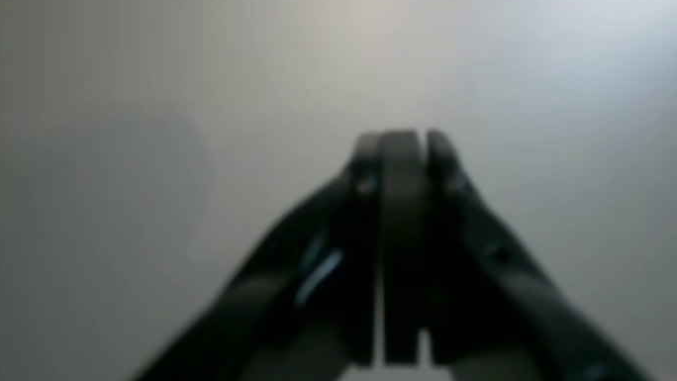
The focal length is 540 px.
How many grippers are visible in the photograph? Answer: One gripper
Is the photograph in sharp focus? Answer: No, the photograph is noticeably blurred.
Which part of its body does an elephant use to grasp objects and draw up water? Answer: An elephant uses its trunk to grasp objects and draw up water.
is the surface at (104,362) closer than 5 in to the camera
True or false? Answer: False.
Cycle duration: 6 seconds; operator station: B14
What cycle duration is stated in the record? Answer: The stated cycle duration is 6 seconds.
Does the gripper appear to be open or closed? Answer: Closed, or nearly so
